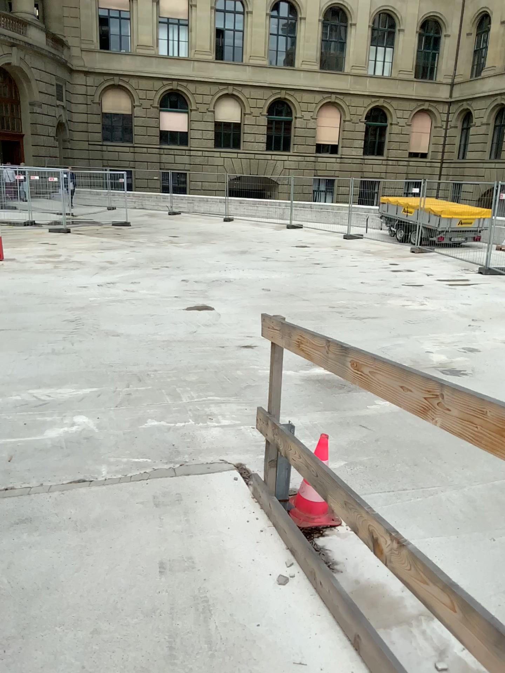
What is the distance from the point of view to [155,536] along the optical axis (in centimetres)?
272

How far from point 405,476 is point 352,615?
65.2 inches

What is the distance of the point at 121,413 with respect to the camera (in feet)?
14.4

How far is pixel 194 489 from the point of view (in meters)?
3.23

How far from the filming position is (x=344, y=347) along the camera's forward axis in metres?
2.03

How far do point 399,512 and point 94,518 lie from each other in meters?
1.70

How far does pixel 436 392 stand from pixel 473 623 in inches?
22.4

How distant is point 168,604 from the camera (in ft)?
7.28

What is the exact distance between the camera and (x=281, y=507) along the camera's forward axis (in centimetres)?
306

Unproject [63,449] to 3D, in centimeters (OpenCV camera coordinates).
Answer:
(-128, 77, 374)

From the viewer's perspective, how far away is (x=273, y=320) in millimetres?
2834

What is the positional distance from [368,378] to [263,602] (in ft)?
3.51

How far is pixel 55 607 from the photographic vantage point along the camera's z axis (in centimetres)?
221

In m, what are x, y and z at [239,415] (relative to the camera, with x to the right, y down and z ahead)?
(-0.11, 0.64, 4.41)

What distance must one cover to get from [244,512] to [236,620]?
2.79ft

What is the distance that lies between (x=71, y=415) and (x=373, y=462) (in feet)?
7.54

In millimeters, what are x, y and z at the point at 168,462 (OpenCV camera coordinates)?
(-550, 827, 3592)

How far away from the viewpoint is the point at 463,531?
309 cm
